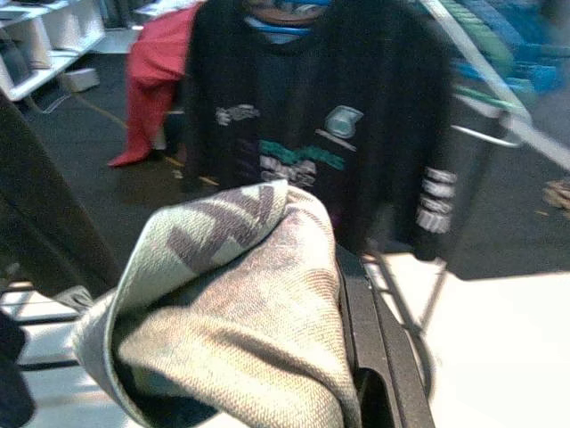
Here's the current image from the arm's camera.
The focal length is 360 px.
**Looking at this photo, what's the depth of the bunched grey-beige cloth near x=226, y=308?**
70 mm

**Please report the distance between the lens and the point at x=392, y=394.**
64 mm

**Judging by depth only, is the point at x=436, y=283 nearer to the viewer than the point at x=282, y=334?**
No

